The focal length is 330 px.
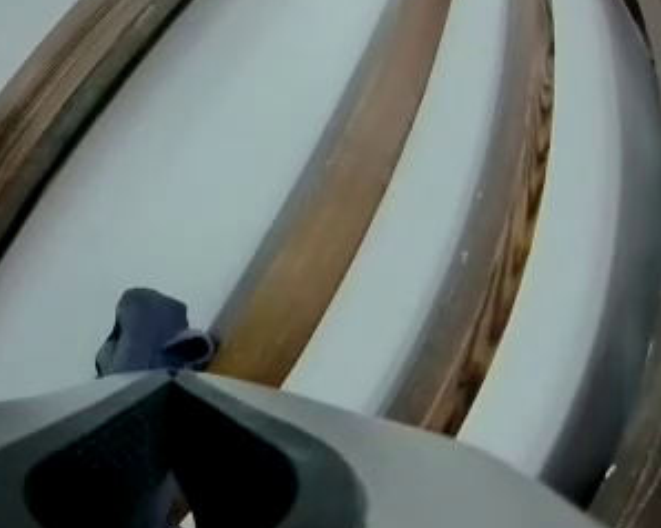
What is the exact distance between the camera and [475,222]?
0.367m

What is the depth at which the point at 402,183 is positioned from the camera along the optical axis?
342mm

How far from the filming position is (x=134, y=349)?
0.165 metres

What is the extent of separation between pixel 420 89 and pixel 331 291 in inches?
6.55

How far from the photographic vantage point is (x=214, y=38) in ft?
0.839

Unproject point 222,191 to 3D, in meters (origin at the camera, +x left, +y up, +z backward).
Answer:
(0.085, 0.059, -0.262)

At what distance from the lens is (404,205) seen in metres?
0.343

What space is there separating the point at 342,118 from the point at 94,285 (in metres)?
0.228

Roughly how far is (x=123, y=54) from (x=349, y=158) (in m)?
0.164

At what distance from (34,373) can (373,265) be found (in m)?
0.306

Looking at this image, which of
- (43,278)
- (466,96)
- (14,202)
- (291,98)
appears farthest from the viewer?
(466,96)

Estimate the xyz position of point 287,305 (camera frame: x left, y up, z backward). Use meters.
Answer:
(0.025, -0.025, -0.206)

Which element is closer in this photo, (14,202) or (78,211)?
(14,202)

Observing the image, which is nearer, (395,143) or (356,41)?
(395,143)

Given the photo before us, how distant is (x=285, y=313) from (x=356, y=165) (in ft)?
0.346

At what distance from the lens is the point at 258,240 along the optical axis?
0.902 feet

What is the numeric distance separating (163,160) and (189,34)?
128 mm

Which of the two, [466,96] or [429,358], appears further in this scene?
[466,96]

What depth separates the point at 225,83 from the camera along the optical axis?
0.262 metres

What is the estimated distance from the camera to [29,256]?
185mm

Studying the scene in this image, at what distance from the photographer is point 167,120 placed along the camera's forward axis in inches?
9.41

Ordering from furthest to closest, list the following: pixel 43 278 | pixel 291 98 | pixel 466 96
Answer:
pixel 466 96 > pixel 291 98 > pixel 43 278

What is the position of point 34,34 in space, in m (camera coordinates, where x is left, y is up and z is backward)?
(0.238, 0.203, -0.169)
